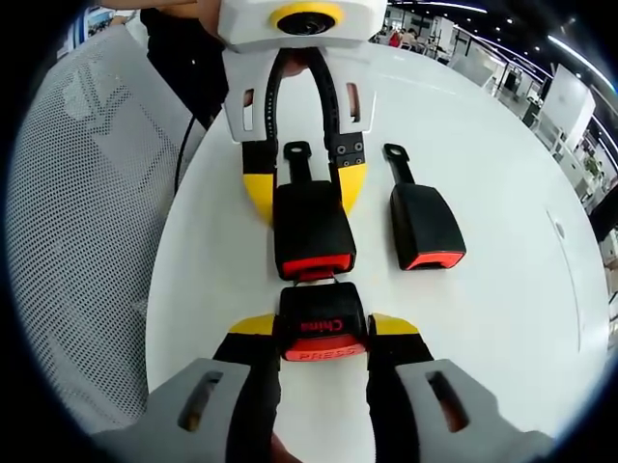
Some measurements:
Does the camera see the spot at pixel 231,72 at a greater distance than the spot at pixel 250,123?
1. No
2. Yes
1.

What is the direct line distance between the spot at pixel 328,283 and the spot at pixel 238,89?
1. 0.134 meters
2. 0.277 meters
1.

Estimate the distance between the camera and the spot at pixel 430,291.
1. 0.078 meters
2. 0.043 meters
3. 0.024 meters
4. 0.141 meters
4.

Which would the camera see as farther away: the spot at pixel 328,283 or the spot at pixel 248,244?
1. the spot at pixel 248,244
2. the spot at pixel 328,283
1.

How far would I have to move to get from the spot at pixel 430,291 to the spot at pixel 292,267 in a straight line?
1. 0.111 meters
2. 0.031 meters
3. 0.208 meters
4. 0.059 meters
1.

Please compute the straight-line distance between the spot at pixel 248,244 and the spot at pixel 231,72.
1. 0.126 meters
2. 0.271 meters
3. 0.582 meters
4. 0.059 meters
1.

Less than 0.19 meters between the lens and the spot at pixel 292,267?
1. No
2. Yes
2.

